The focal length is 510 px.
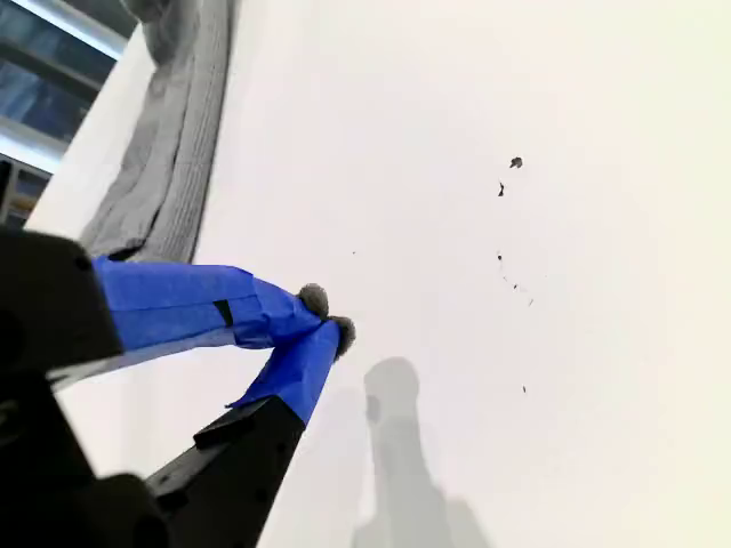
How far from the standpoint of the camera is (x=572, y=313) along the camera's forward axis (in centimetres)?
12.4

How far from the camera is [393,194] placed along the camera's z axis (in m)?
0.184

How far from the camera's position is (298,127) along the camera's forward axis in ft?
0.824

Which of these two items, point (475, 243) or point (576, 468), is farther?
point (475, 243)

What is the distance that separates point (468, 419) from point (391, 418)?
2.6 cm

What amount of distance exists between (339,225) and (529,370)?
99 mm

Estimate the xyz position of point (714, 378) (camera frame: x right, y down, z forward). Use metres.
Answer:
(0.067, 0.020, 0.100)

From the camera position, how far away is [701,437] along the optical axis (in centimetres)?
9.8

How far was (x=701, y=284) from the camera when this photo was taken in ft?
0.352

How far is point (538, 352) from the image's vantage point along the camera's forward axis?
12.7 centimetres

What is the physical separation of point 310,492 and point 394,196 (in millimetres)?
102

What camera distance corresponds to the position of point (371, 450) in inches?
5.95

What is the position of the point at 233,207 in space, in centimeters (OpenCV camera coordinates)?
(-7.1, -3.4, 26.9)

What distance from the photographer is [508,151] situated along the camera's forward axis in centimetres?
15.5

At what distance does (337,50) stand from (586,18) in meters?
0.132

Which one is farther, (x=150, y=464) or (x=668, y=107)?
(x=150, y=464)

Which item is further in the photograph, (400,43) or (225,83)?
(225,83)

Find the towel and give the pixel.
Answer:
(170, 161)
